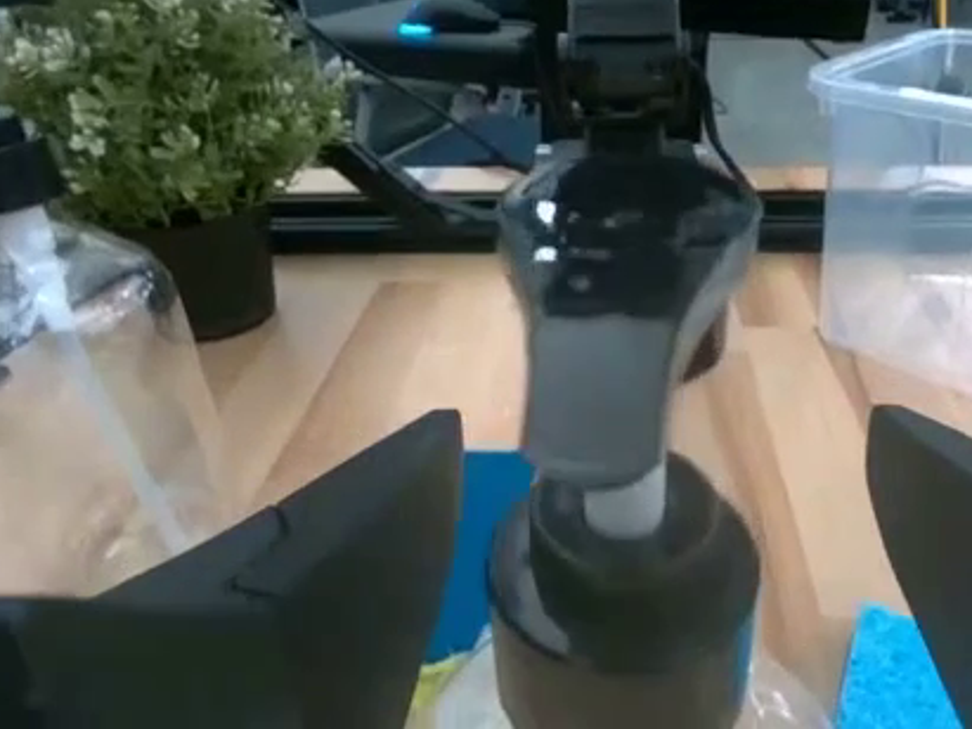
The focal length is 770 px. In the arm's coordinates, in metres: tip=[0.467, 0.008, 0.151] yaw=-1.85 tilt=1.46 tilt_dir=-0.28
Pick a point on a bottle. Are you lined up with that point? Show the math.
Bottle: pixel (50, 334)
Where the gripper would land if it went straight down: below the picture
Gap right in the picture ~ -0.181 m
Gap up in the picture ~ 0.118 m
Picture right, in the arm's axes = (cos(yaw), sin(yaw)) = (cos(-1.85), sin(-1.85)) = (-0.276, -0.961)
Picture up, in the arm's axes = (-sin(yaw), cos(yaw)) = (0.961, -0.276)
Move = gap right * picture right + gap up * picture up = -0.181 * (-0.276, -0.961) + 0.118 * (0.961, -0.276) = (0.163, 0.141) m
Goal = tip + move = (0.467, 0.008) + (0.163, 0.141) = (0.630, 0.149) m
Length of the move = sqrt(0.163**2 + 0.141**2) = 0.216 m
Lined up (within 0.02 m)? 0.216 >= 0.02, so no
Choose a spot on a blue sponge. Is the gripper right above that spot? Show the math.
Blue sponge: pixel (892, 685)
Where the gripper would land if it went straight down: below the picture
Gap right in the picture ~ 0.079 m
Gap up in the picture ~ 0.066 m
Picture right, in the arm's axes = (cos(yaw), sin(yaw)) = (cos(-1.85), sin(-1.85)) = (-0.276, -0.961)
Picture up, in the arm's axes = (-sin(yaw), cos(yaw)) = (0.961, -0.276)
Move = gap right * picture right + gap up * picture up = 0.079 * (-0.276, -0.961) + 0.066 * (0.961, -0.276) = (0.042, -0.094) m
Goal = tip + move = (0.467, 0.008) + (0.042, -0.094) = (0.509, -0.086) m
Length of the move = sqrt(0.042**2 + (-0.094)**2) = 0.103 m
Lined up (within 0.02 m)? 0.103 >= 0.02, so no
